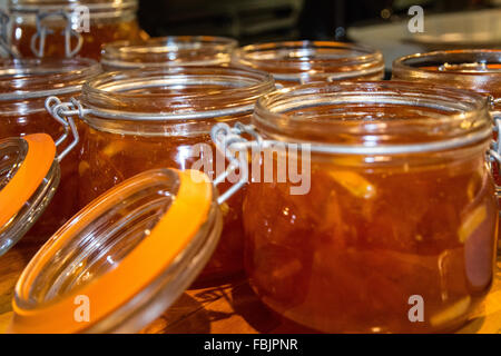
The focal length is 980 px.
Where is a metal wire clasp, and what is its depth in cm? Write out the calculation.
Position in the image: (234, 152)
Endpoints: (225, 200), (237, 122)
Size in the image = sqrt((237 - 225)**2 + (200 - 122)**2) = 79 px
Real size ~ 3.4 cm
Distance = focal length * real size / size in the image = 980 * 3.4 / 79 = 42.2 cm
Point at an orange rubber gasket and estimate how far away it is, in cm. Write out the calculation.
Position in the image: (130, 264)
Endpoints: (8, 330), (210, 195)
Size in the image = sqrt((210 - 8)**2 + (330 - 195)**2) = 243 px
Real size ~ 9.6 cm
Distance = focal length * real size / size in the image = 980 * 9.6 / 243 = 38.7 cm
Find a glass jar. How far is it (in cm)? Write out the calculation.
Position in the image: (374, 209)
Endpoints: (334, 332), (414, 85)
Size in the image = sqrt((414 - 334)**2 + (332 - 85)**2) = 260 px
Real size ~ 10.7 cm
Distance = focal length * real size / size in the image = 980 * 10.7 / 260 = 40.3 cm
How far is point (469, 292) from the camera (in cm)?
41.8
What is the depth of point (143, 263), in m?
0.38
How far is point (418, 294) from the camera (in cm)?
40.6
